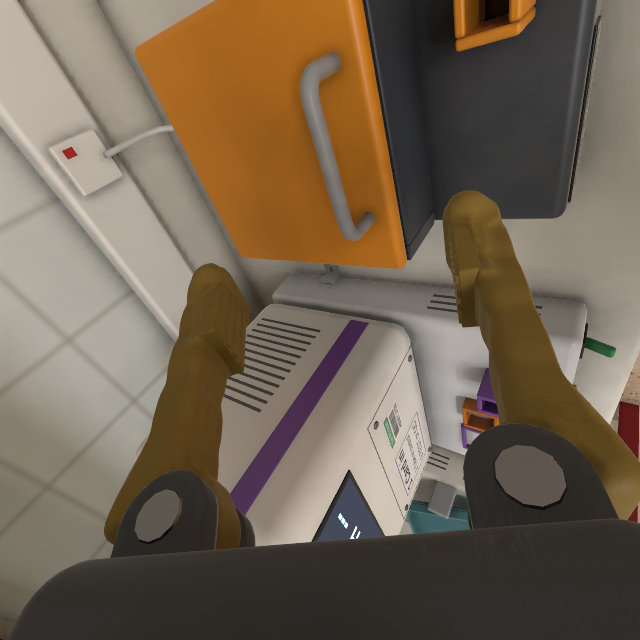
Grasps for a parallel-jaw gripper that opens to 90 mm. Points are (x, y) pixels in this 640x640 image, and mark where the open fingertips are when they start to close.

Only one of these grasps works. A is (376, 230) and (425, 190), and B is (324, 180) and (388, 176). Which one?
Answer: B

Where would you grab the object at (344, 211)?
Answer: [[321, 176], [378, 101]]

